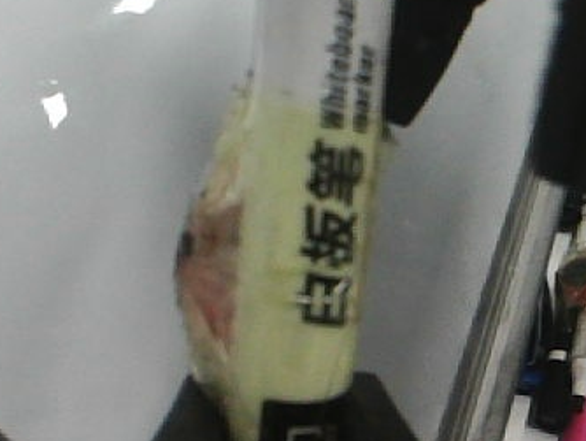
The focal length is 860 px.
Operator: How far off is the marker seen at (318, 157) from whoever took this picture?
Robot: Approximately 8.6 cm
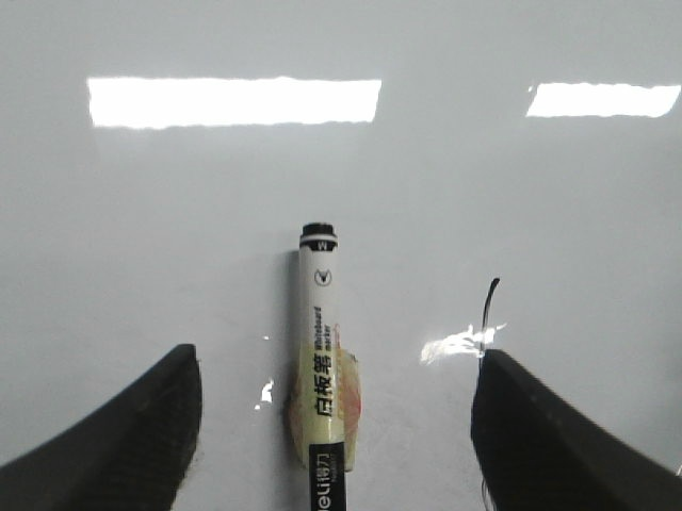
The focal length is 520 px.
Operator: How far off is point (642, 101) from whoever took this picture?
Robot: Approximately 30.4 cm
